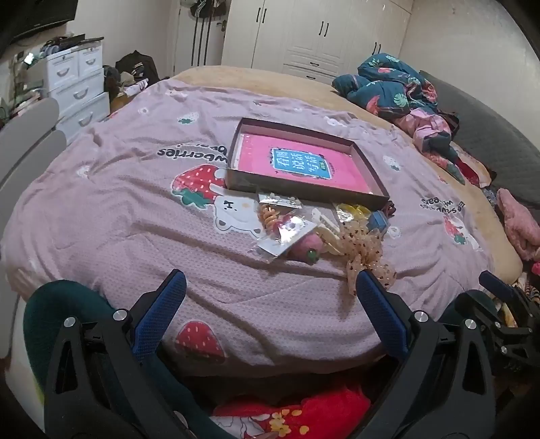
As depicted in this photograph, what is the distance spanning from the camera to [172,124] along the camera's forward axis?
1.420 ft

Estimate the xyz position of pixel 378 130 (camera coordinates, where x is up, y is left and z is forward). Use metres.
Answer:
(0.359, -0.461, 0.747)

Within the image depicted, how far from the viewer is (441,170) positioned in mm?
745

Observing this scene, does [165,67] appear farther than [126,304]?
Yes

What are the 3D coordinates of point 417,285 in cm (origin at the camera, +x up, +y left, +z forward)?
(-11.2, -23.6, 25.5)

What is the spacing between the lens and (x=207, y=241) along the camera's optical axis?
0.790 ft

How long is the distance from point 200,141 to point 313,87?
1.19 metres

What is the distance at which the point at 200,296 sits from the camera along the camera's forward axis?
19.8 centimetres

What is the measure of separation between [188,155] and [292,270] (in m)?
0.29

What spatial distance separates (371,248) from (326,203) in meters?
0.12

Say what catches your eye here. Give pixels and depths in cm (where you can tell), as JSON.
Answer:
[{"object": "beige dotted lace bow", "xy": [366, 252]}, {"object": "blue-and-yellow packet", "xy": [376, 220], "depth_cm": 29.1}, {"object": "shallow dark box", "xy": [305, 194], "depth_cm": 33.7}, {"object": "pink fuzzy ball clip", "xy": [309, 248], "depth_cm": 24.3}]

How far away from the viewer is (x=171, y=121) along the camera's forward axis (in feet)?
1.46

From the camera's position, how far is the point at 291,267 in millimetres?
243

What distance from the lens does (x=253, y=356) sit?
184mm

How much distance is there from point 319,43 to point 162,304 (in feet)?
9.80

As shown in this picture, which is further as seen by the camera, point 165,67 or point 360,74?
point 165,67

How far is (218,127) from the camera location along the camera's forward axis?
0.46 meters
